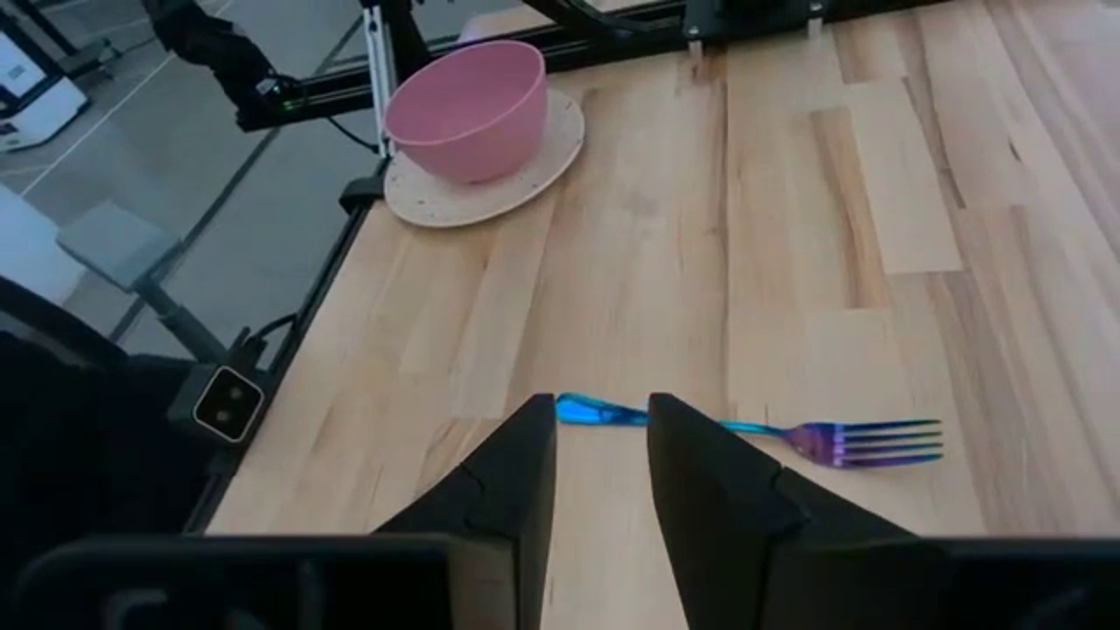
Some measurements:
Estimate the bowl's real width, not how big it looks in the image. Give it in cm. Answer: 14 centimetres
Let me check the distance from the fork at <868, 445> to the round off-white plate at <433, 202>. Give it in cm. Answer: 40 centimetres
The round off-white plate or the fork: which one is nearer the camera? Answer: The fork
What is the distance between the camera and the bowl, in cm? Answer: 55 centimetres
